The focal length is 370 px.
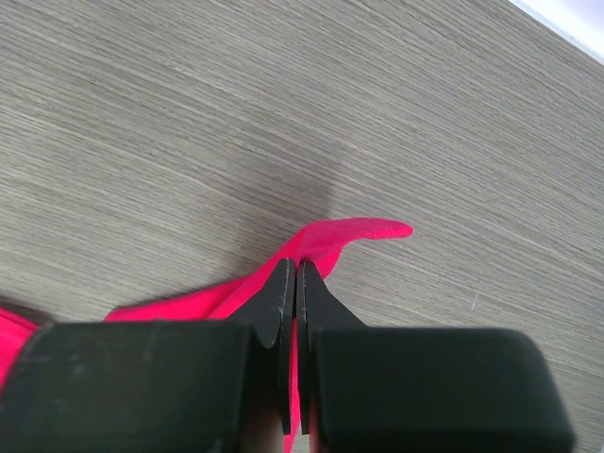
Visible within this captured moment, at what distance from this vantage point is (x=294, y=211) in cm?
23.3

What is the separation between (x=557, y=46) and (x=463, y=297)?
0.198m

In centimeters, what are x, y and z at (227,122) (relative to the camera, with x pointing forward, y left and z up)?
(21.8, 4.5, 6.1)

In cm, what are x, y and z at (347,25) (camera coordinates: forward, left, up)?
(23.1, -2.8, 12.7)

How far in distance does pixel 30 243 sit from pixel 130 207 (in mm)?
55

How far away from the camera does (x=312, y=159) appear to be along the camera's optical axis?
0.763ft

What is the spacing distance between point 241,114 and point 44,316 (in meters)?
0.158

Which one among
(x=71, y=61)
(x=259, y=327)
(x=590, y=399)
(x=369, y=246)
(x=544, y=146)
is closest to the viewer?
(x=259, y=327)

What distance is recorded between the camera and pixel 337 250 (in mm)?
238

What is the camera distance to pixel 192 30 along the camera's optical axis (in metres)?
0.210

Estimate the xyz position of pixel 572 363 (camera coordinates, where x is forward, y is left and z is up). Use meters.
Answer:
(0.300, -0.221, -0.113)

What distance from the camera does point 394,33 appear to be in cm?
23.9

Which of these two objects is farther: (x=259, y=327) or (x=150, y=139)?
(x=150, y=139)

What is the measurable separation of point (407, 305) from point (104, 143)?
216 mm

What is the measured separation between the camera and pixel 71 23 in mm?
195

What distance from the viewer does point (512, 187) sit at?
27.1 centimetres

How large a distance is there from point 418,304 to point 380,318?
0.030 m

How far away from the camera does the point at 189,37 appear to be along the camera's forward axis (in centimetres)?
20.9

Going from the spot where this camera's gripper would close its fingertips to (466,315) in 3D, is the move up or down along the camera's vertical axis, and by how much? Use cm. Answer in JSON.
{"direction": "down", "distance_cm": 4.8}

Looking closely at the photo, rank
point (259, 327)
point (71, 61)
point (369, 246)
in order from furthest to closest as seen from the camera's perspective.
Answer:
point (369, 246) > point (71, 61) > point (259, 327)

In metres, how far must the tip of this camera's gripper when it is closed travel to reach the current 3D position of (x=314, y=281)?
0.033

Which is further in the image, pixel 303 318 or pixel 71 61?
pixel 71 61

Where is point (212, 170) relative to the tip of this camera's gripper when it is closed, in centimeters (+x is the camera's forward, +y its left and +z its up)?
(6.9, 5.1, 5.1)

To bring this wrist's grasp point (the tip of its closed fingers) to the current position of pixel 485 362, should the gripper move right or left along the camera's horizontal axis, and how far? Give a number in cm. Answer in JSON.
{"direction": "right", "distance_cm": 1.9}

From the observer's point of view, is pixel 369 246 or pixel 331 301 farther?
pixel 369 246

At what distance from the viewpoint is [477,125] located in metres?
0.259

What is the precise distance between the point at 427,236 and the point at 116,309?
0.668 ft
